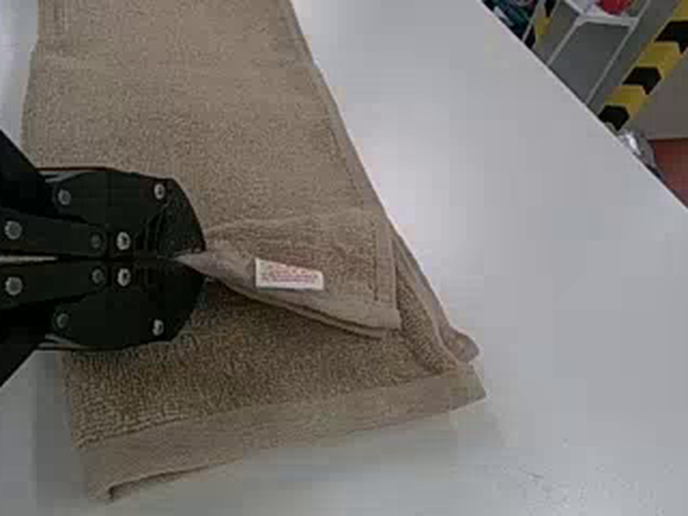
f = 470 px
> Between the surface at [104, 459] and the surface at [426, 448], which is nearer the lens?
surface at [104, 459]
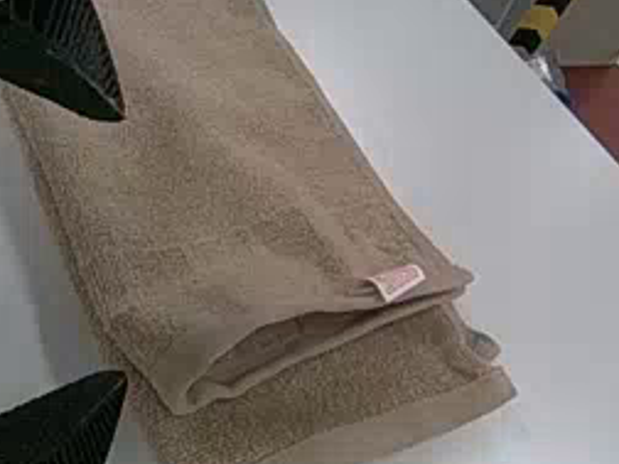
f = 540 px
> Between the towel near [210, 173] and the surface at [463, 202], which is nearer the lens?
towel near [210, 173]
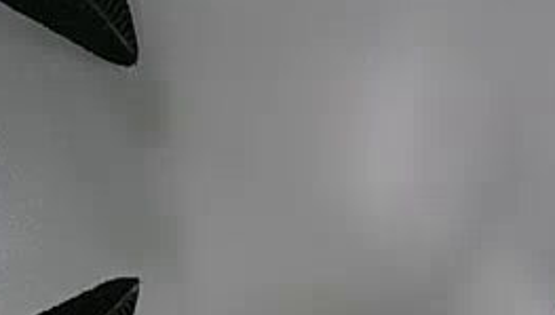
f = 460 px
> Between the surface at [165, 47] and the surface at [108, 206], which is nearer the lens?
surface at [165, 47]
